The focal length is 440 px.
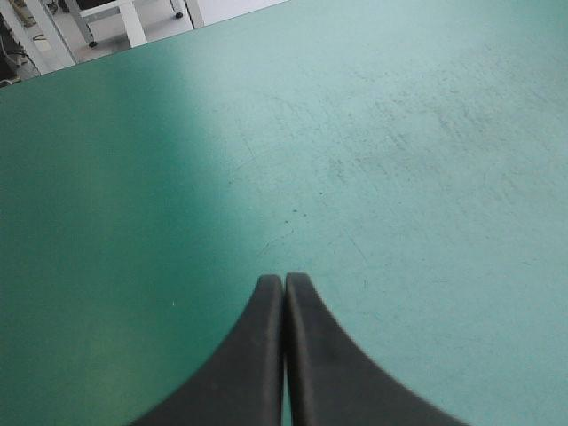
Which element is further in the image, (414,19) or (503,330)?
(414,19)

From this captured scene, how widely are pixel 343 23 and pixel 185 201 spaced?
359 millimetres

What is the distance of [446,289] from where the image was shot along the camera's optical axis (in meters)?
0.309

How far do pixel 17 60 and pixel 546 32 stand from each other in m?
2.116

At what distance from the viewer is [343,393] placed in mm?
66

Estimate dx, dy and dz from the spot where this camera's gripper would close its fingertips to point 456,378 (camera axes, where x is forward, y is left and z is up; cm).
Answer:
(14.7, -10.4, -8.2)

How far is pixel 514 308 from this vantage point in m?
0.291

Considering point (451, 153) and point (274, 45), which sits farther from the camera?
point (274, 45)

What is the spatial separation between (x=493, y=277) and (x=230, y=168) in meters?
0.254

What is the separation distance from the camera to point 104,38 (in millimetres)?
2394

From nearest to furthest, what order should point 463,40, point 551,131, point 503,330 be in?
point 503,330 → point 551,131 → point 463,40

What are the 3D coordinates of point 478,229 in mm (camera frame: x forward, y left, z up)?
(339, -152, -29)

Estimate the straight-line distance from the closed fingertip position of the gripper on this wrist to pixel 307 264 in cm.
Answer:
22.7

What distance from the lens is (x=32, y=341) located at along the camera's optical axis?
0.342 m

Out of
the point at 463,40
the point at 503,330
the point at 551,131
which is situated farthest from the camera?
the point at 463,40

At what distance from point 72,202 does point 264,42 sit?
0.337 metres

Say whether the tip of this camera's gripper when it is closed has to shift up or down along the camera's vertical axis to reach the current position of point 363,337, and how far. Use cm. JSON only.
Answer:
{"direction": "down", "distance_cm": 6.7}

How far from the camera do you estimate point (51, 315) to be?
1.167ft

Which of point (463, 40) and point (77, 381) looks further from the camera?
point (463, 40)

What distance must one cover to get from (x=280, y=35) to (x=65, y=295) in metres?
0.440

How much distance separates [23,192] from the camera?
47.8cm

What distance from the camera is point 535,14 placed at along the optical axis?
538 mm

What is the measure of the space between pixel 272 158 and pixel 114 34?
2.305 metres

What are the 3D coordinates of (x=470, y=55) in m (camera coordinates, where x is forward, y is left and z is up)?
(0.503, -0.216, 0.154)

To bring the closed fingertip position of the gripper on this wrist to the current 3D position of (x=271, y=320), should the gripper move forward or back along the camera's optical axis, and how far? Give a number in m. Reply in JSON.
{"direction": "back", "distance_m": 0.029}

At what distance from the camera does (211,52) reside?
0.627m

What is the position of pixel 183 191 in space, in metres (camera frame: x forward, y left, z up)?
(0.431, 0.096, 0.000)
